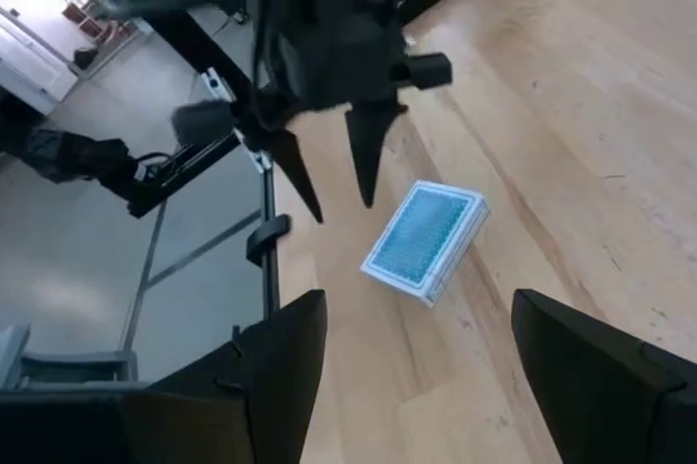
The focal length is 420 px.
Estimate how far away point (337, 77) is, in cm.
20.6
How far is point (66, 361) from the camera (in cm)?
101.0
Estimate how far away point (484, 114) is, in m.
0.378
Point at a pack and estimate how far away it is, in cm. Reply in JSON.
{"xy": [425, 239], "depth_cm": 31.1}
